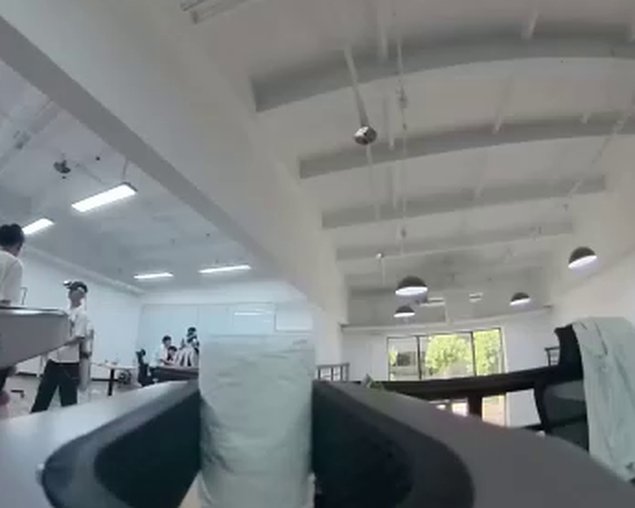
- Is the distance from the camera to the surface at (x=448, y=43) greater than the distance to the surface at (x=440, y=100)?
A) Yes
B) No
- B)
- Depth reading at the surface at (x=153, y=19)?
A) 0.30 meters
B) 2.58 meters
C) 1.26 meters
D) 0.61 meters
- C)
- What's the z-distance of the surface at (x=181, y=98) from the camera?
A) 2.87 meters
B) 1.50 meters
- B)
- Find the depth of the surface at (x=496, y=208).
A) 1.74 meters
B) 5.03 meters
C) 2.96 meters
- B)
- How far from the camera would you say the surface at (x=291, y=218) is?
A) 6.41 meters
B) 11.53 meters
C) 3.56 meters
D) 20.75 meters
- C)
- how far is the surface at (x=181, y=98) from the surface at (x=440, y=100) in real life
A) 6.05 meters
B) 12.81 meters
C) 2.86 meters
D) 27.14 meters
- C)
